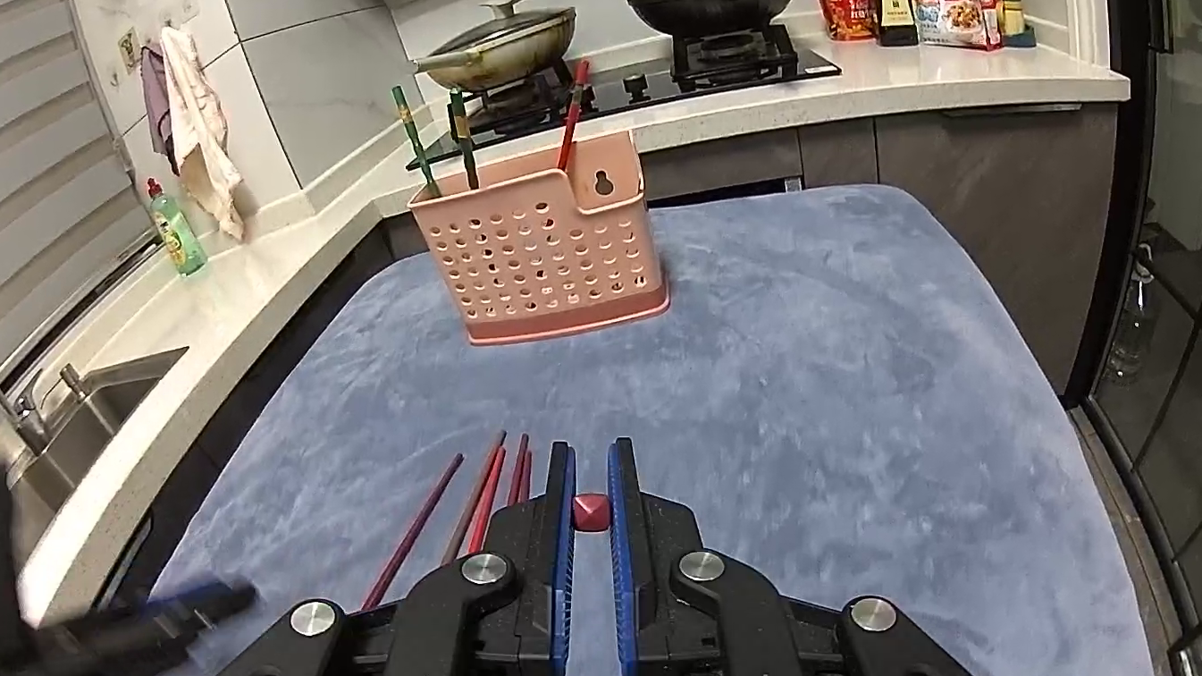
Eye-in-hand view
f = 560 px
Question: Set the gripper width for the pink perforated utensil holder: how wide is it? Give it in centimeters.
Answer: 17.8

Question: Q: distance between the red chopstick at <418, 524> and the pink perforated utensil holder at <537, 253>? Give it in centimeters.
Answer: 22.3

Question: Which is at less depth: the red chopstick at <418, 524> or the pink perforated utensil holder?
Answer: red chopstick

